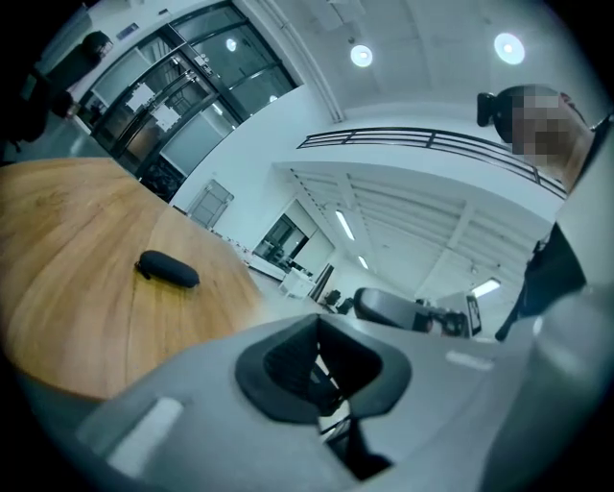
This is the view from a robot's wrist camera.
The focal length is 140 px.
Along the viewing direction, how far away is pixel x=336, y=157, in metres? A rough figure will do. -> Around 1.96 m.
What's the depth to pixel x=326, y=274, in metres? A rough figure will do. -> Around 6.16 m.
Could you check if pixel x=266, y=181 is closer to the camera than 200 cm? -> No.
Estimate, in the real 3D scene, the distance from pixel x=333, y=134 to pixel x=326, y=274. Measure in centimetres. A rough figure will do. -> Around 508 cm.
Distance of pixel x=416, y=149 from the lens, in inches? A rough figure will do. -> Around 52 in.
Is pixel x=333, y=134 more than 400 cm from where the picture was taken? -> No.
